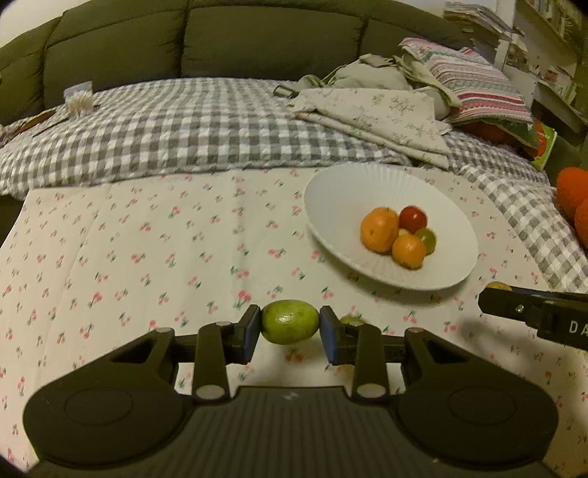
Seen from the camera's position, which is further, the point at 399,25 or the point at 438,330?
the point at 399,25

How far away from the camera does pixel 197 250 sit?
0.27 metres

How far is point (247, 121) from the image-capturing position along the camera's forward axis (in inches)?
16.04

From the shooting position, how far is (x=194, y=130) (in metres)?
0.38

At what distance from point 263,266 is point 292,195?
4.98 inches

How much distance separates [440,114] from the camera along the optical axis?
51.8cm

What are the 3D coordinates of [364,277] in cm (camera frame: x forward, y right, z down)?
(26.7, 7.4, 3.0)

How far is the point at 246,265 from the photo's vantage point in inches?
10.52

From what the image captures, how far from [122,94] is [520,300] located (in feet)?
2.89

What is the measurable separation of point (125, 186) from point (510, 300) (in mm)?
463

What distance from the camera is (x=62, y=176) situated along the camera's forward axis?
12.70 inches

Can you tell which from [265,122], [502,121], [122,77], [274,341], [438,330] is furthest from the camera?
[122,77]

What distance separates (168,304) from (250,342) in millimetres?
147

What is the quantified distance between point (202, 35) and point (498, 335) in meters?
1.01

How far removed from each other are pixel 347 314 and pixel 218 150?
291mm

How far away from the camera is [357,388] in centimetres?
6.4

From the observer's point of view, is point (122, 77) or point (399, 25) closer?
point (122, 77)

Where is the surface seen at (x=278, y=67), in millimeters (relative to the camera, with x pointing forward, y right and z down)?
(712, -38, -552)

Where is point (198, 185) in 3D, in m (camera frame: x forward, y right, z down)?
(0.353, -0.125, -0.084)

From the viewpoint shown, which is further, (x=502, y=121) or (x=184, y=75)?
(x=184, y=75)

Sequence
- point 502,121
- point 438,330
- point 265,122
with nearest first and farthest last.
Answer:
point 438,330
point 265,122
point 502,121

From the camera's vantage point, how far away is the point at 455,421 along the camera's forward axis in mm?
44

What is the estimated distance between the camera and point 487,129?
552 millimetres
